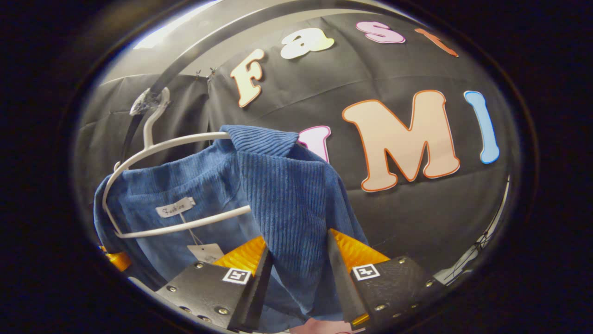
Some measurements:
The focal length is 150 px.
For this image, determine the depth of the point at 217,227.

144 millimetres

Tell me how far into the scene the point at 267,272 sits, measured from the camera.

84 millimetres

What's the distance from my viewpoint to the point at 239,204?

151 millimetres

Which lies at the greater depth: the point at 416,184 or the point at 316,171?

the point at 416,184

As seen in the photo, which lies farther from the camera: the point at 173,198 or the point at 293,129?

the point at 293,129

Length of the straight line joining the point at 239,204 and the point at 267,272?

90 millimetres

